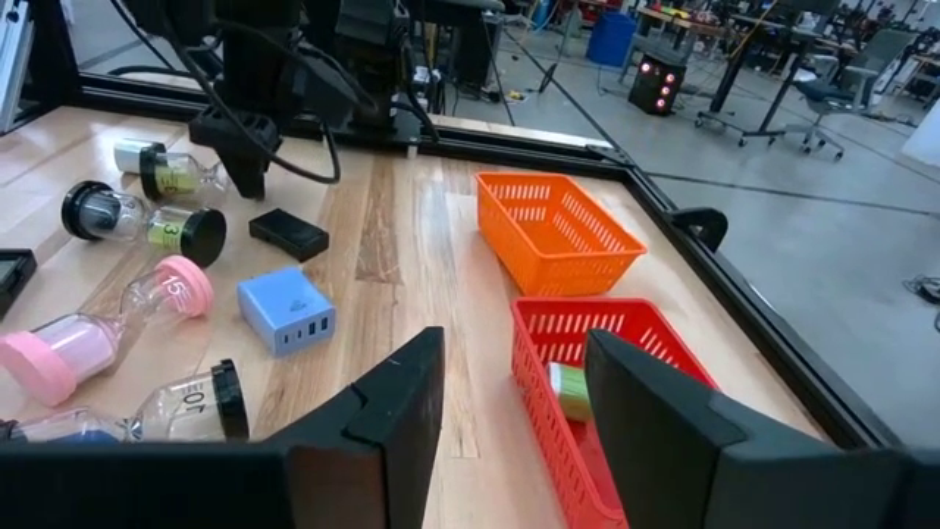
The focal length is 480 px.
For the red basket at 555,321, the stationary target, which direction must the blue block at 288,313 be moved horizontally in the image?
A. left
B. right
B
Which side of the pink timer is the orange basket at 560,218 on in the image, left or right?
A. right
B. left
A
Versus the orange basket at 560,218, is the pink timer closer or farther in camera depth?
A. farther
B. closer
B
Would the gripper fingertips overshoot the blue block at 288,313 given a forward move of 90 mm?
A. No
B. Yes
A
